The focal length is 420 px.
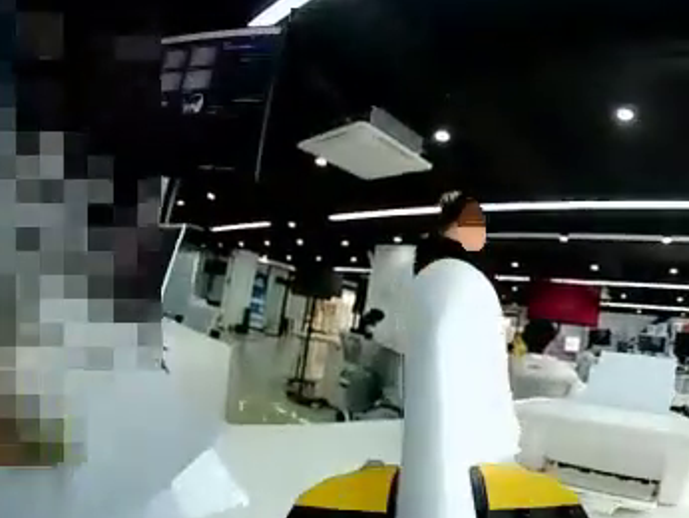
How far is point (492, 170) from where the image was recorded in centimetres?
407.3

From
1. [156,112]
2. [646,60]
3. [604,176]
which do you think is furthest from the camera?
[604,176]

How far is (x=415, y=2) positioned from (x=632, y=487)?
2682mm

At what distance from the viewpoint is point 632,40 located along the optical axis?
1900 millimetres

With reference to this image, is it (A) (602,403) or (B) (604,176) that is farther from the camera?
(B) (604,176)

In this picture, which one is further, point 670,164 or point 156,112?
point 670,164

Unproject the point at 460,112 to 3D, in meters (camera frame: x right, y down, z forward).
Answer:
(0.943, -1.256, 3.318)

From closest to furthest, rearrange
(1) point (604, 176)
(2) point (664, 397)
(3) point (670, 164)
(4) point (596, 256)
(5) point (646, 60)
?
(2) point (664, 397)
(5) point (646, 60)
(3) point (670, 164)
(1) point (604, 176)
(4) point (596, 256)

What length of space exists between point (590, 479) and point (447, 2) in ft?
8.45

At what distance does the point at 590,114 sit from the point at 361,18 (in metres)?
1.90

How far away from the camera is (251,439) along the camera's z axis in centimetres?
74.8

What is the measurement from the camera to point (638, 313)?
15.541ft

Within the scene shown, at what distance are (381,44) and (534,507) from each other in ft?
10.18

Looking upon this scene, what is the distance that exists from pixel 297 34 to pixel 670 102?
2.77 metres

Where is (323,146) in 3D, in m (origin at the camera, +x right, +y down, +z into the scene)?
(-0.212, -1.008, 3.708)

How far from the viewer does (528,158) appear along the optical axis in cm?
366.9

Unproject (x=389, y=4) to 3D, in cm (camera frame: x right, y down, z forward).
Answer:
(20.5, -163.4, 234.7)

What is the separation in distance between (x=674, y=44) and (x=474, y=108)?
1.72m

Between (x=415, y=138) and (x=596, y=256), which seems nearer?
(x=415, y=138)

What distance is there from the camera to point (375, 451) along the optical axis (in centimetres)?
80.1

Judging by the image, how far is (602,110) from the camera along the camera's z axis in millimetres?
2644

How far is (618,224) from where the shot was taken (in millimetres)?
4293

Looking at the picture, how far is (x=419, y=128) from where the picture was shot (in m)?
3.69
